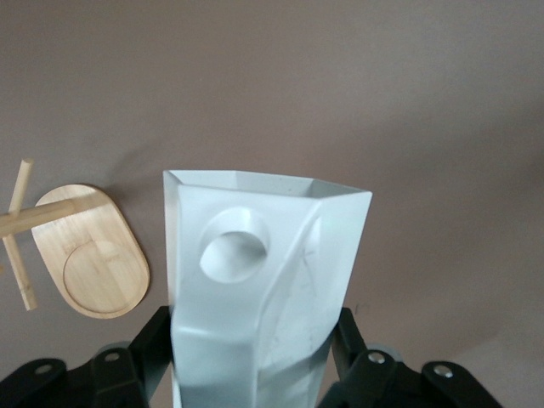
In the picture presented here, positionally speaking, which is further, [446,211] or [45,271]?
[446,211]

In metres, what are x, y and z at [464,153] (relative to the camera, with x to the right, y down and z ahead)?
(0.326, -0.093, 0.562)

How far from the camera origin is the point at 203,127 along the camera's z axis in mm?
507

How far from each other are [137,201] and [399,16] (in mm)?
506

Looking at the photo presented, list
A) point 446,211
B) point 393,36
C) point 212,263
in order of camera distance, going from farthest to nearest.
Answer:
point 446,211, point 393,36, point 212,263

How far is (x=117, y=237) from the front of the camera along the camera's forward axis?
0.505 metres

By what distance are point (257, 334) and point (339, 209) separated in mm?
50

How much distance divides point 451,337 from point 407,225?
9.33 inches

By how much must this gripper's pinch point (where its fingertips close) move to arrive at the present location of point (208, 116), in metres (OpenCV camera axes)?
(-0.091, -0.203, 0.342)

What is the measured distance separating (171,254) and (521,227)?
68.2 centimetres

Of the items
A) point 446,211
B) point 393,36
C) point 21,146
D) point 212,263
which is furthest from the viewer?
point 446,211

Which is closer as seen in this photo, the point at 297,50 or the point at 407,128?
the point at 297,50

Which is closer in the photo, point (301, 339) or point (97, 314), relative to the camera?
point (301, 339)

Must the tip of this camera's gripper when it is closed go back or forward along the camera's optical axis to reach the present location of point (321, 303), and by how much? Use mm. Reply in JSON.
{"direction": "back", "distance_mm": 39}

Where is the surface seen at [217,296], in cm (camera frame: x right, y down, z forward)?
(-1.9, 2.9, 10.8)

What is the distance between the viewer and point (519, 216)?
1.936 ft

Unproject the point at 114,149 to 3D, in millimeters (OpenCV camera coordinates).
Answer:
(-243, -89, 496)

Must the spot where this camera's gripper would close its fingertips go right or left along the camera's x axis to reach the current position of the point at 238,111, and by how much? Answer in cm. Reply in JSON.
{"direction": "left", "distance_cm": 4.6}

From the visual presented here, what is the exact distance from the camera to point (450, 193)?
0.569m

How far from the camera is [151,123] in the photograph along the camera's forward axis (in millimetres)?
498

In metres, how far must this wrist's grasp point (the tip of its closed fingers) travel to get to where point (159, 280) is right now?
0.411

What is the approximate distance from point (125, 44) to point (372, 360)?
53.3cm

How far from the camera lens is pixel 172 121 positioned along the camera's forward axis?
501 millimetres

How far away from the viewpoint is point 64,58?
47.1cm

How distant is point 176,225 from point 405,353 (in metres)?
0.619

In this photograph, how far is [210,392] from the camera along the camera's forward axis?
0.374 ft

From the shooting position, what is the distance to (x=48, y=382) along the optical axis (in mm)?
96
